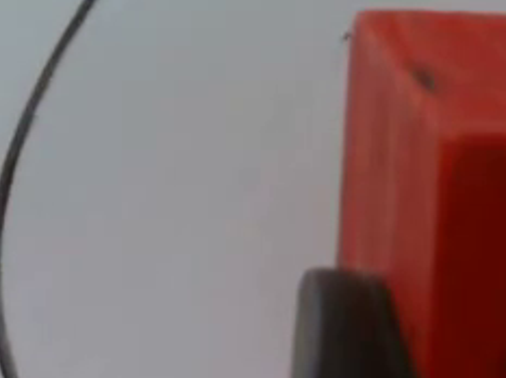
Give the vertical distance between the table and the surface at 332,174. Its height is 0 mm.
